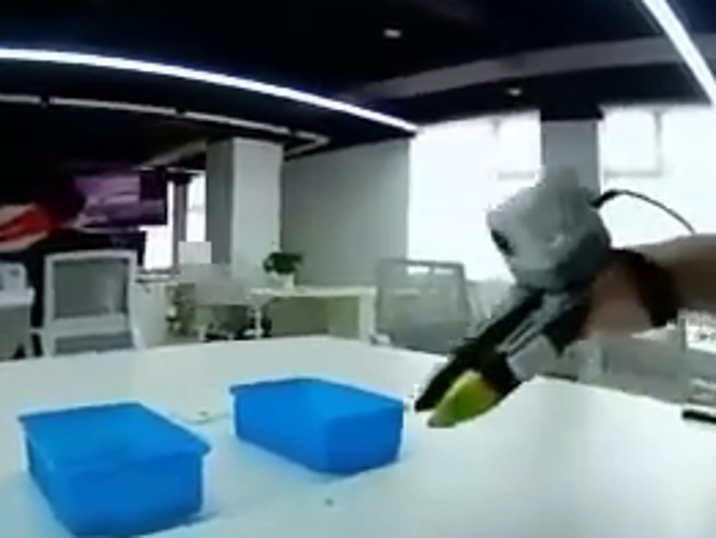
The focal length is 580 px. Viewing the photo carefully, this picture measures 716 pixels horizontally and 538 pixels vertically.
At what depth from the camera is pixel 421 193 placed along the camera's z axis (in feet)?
17.70

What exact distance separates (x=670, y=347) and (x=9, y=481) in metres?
2.05

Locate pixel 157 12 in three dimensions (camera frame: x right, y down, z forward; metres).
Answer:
(-1.140, -1.639, 3.179)

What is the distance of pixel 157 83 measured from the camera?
15.041ft

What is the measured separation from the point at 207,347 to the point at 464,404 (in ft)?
3.16

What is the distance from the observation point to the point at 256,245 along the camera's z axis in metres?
5.29

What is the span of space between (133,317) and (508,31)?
3008 mm

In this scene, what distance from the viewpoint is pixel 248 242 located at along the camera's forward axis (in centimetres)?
523.1

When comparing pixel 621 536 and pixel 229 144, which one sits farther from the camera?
pixel 229 144

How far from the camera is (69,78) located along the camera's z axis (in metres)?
4.15

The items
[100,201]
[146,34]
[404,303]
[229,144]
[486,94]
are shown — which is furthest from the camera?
[229,144]

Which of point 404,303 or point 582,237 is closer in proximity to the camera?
point 582,237

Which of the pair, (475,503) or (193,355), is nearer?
(475,503)

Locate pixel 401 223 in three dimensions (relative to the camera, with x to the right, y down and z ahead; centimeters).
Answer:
(40.0, -41.3, 524.0)

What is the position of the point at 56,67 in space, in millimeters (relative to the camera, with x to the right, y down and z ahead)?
(-2208, -1674, 3851)

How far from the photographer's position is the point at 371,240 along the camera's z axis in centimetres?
535.8

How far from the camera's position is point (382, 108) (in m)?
5.11

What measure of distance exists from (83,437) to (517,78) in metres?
4.32

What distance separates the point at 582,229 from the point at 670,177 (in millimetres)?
4617

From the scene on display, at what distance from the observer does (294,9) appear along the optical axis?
3382 millimetres

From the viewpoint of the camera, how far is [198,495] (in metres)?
0.40

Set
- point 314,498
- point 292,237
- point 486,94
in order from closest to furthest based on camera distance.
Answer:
point 314,498, point 486,94, point 292,237

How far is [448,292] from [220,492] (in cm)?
222.3
